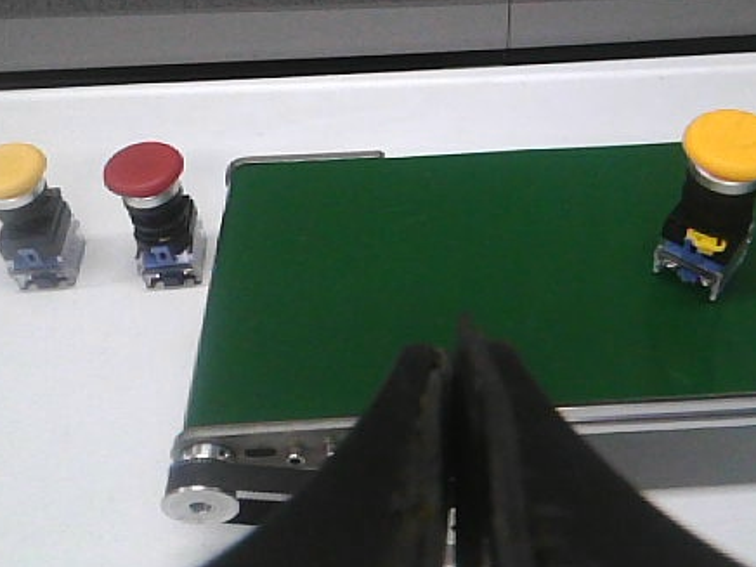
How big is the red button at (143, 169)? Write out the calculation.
Physical span ≈ 3.8 cm
Edges: (104, 169), (182, 169)
Apparent span = 182 - 104 = 78 px
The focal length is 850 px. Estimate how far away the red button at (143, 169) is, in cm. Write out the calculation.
Depth = focal length × physical span / apparent span = 850 × 3.8 / 78 = 41.4 cm
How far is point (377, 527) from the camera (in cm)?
7.2
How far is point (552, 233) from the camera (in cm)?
39.4
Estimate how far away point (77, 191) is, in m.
0.518
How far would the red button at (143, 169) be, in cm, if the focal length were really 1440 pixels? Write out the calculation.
Depth = focal length × physical span / apparent span = 1440 × 3.8 / 78 = 70.2 cm
